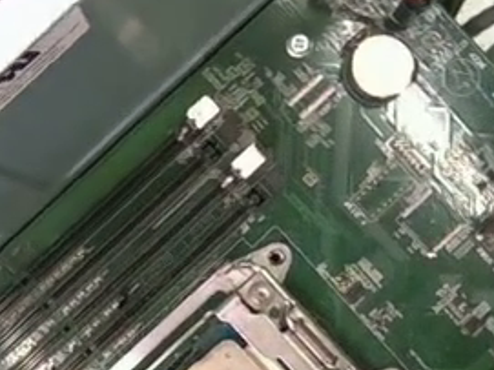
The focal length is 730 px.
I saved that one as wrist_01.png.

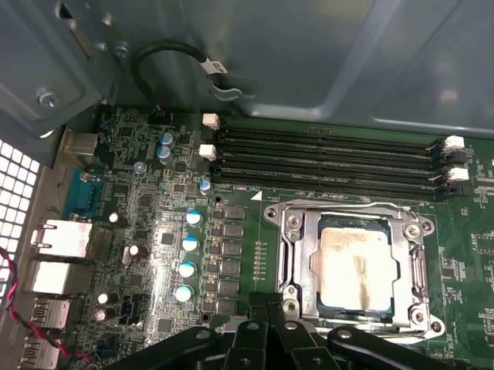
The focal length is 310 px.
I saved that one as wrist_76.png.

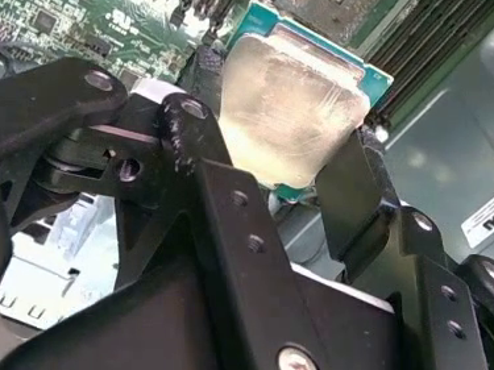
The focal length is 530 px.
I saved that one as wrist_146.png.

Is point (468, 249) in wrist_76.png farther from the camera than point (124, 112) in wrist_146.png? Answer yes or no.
yes
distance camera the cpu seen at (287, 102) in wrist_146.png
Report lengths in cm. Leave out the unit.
14.3
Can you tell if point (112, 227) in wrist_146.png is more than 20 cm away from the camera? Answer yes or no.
yes
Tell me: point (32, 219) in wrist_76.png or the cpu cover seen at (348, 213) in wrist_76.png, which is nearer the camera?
point (32, 219) in wrist_76.png
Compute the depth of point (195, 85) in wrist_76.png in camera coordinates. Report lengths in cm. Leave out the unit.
17.4
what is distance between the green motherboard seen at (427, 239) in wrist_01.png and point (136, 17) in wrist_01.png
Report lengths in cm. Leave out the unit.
13.3
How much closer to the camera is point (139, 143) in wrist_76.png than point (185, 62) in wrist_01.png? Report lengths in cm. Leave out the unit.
4.0
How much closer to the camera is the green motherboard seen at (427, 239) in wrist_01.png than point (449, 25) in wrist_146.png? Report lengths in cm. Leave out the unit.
5.1
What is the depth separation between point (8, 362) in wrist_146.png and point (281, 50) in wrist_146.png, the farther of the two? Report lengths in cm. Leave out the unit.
7.6
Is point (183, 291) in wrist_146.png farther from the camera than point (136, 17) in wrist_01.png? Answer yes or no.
no
